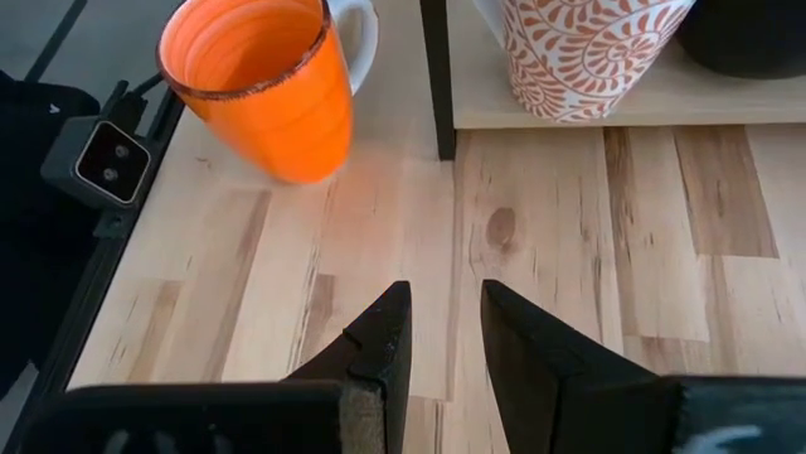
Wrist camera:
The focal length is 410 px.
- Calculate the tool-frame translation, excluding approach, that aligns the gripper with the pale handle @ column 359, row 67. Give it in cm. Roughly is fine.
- Left 4 cm / up 6 cm.
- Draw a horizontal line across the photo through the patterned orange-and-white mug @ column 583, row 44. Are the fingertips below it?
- Yep.
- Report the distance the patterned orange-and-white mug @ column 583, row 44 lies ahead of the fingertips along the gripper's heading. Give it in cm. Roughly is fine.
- Approximately 9 cm.
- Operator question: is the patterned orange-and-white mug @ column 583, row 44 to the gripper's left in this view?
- Nope.
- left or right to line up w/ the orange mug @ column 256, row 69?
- Left.
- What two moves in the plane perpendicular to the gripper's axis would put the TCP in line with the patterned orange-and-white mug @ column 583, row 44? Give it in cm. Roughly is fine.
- Right 6 cm / up 7 cm.
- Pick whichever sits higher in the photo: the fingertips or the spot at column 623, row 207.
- The spot at column 623, row 207.
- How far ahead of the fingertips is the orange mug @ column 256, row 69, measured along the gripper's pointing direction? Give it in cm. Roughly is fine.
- Approximately 18 cm.
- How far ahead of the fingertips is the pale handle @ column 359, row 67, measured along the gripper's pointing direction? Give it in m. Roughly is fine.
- Approximately 0.18 m.
